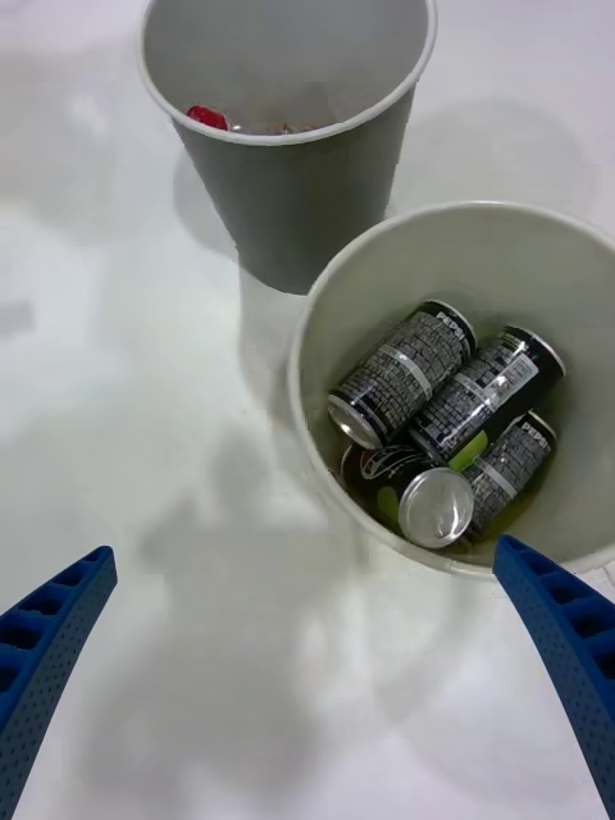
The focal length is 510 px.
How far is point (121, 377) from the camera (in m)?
0.52
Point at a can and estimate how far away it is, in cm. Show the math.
Location: (419, 354)
Opposite edges: (375, 347), (429, 399)
Size in pixels = sqrt((429 - 375)^2 + (399 - 347)^2) = 75 px
Real size: about 5.4 cm
Depth = focal length * real size / size in pixels = 510 * 5.4 / 75 = 36.7 cm
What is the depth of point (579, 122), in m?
0.56
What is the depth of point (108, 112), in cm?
63.0
